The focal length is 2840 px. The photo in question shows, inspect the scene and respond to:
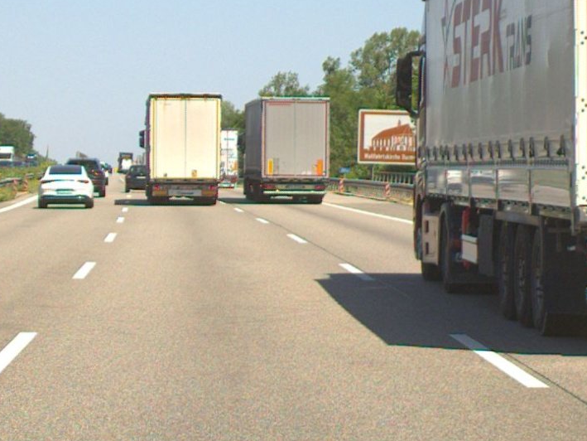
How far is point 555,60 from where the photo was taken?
24961 millimetres

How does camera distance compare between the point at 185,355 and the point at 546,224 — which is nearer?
the point at 185,355

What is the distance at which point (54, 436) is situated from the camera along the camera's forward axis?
1565 centimetres

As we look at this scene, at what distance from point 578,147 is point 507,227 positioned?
7087 millimetres

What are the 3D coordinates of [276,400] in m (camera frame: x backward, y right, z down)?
(-17.84, -0.10, 1.13)

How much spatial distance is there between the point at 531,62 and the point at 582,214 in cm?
348

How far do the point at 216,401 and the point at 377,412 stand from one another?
45.9 inches

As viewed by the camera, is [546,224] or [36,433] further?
[546,224]

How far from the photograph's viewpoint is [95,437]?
15.6 metres

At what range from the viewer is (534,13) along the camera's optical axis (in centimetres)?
2648

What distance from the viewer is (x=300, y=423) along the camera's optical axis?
16.5 meters

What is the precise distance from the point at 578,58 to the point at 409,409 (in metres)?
6.68

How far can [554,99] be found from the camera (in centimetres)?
2493

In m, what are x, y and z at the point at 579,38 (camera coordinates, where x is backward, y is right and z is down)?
(-23.25, 2.34, -1.48)

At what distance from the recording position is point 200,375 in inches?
787

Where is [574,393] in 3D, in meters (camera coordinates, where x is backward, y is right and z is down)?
(-18.94, 1.88, 1.14)

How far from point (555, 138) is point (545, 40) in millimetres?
1067

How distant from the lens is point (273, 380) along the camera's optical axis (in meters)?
19.5

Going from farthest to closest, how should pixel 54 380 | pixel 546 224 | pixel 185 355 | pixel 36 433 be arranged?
pixel 546 224
pixel 185 355
pixel 54 380
pixel 36 433

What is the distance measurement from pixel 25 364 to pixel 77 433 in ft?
17.4

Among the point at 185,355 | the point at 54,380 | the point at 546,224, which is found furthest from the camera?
the point at 546,224

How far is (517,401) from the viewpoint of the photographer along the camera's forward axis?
18040 mm

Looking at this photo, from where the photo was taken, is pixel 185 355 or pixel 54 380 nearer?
pixel 54 380
